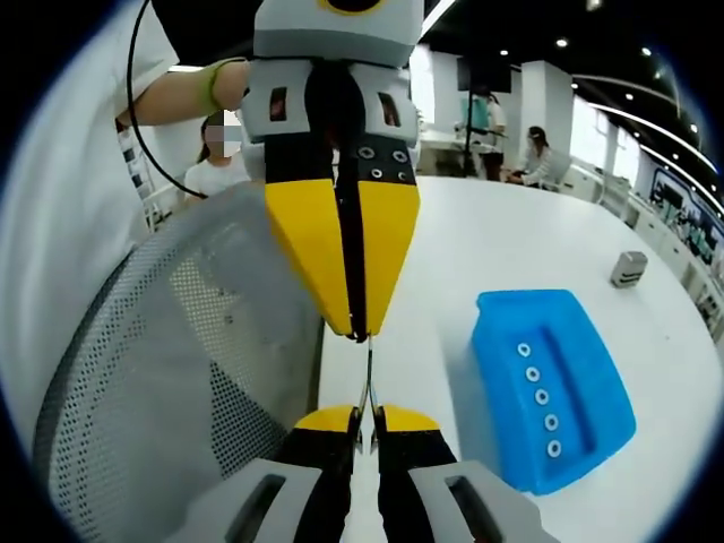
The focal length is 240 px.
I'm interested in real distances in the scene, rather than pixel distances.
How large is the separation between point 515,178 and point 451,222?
1.957 metres

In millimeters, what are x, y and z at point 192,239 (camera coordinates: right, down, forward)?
(-140, -41, 154)

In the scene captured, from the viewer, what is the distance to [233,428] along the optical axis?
139 millimetres

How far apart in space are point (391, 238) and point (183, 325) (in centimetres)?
16.5

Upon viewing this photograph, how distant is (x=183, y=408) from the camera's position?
113 millimetres

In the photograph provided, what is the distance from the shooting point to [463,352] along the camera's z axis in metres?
0.205

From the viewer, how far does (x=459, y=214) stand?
0.437m

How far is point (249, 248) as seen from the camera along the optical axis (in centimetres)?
20.0

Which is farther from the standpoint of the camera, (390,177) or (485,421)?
(485,421)

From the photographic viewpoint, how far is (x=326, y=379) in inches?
7.58

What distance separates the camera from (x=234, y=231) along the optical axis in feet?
0.621

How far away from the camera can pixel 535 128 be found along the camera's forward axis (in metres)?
1.357

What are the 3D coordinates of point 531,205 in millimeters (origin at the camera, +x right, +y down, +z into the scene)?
(451, -231, 505)

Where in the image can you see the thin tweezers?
(367, 380)

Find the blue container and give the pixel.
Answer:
[600,397]

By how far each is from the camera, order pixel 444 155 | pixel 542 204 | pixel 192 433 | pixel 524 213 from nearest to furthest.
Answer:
pixel 192 433 < pixel 524 213 < pixel 542 204 < pixel 444 155

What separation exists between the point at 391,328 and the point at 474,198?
455 millimetres

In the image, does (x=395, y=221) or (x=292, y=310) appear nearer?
(x=395, y=221)

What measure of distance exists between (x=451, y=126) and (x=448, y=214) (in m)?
4.072
